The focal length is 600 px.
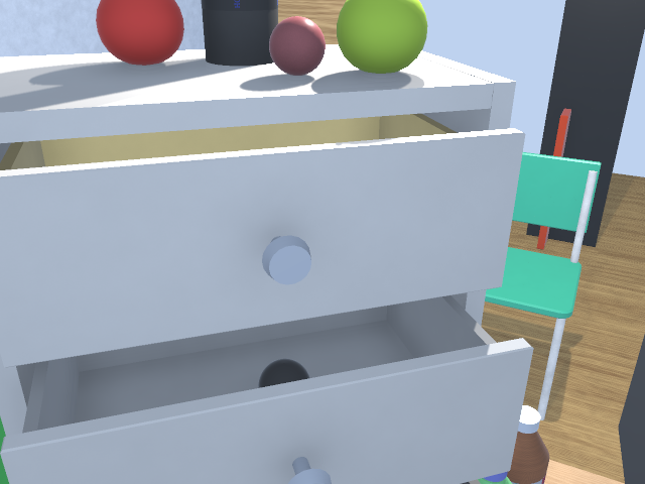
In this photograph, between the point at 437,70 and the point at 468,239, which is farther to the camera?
the point at 437,70

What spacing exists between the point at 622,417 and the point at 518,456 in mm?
159

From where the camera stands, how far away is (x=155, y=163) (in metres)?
0.311

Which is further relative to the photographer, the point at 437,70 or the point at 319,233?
the point at 437,70

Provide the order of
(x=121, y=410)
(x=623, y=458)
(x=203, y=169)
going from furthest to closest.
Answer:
(x=623, y=458), (x=121, y=410), (x=203, y=169)

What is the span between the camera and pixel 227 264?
0.347 m

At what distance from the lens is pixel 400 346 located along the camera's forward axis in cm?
57.2

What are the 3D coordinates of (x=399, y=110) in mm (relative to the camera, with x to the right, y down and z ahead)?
(51, -87, 398)

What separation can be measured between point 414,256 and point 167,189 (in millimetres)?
160

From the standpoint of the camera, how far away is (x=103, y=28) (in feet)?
1.432

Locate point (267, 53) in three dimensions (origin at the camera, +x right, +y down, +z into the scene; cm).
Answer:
(-4.3, -14.8, 47.2)

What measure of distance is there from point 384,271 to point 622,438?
0.484 m

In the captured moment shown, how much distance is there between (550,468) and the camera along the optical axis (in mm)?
801

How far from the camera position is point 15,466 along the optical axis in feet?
1.021

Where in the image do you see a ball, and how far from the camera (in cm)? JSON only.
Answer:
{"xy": [296, 45], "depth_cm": 40.5}

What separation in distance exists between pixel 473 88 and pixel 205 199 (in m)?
0.202

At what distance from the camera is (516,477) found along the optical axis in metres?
0.648

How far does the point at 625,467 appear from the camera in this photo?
0.657 metres
